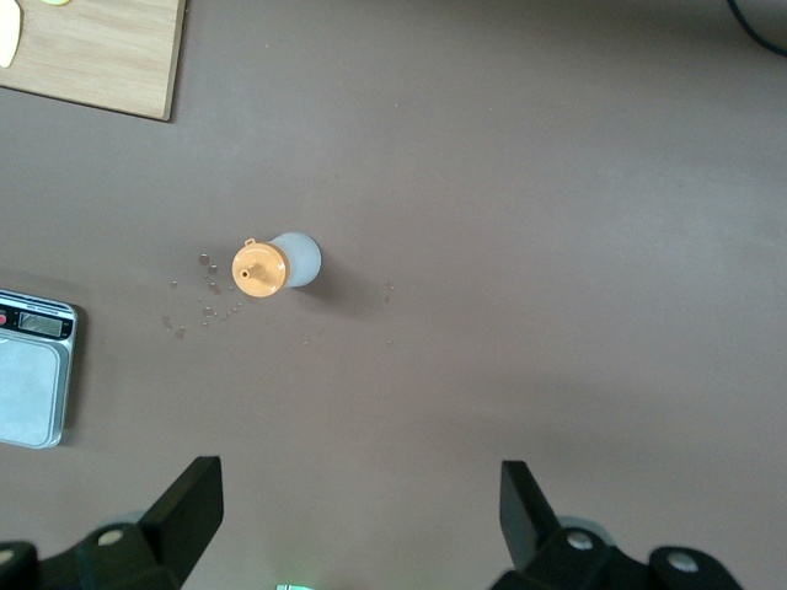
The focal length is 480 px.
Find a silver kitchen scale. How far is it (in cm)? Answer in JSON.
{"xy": [37, 326], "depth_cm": 61.7}
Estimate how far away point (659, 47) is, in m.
0.58
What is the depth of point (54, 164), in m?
0.61
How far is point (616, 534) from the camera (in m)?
0.68
